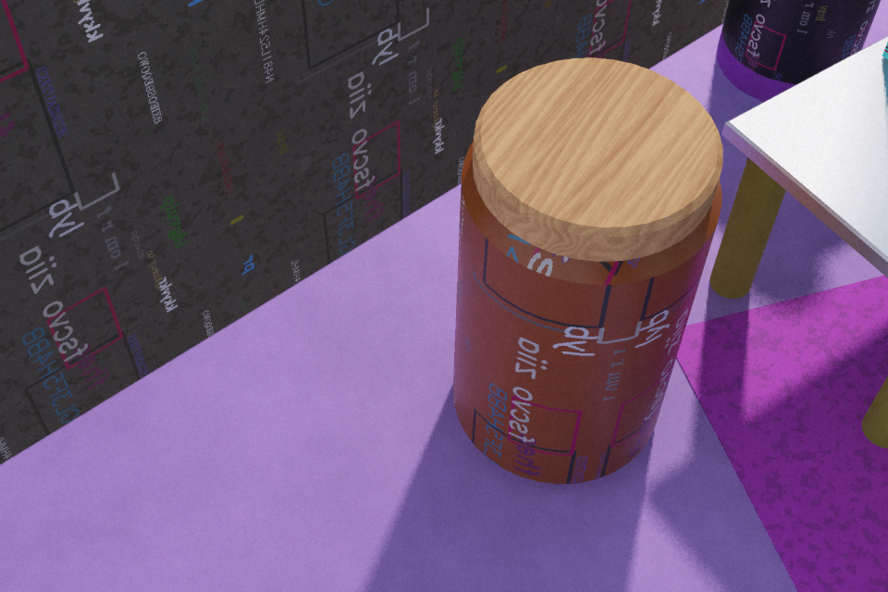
<question>Estimate how far from the lens the jar @ <579, 263> is. (in cm) Round it. Just the number.</question>
<answer>35</answer>
<question>how about the point at <557, 252>, is it farther than 20 centimetres from the camera</question>
<answer>yep</answer>
<question>does the point at <626, 108> sit further than 15 centimetres away from the lens</question>
<answer>yep</answer>
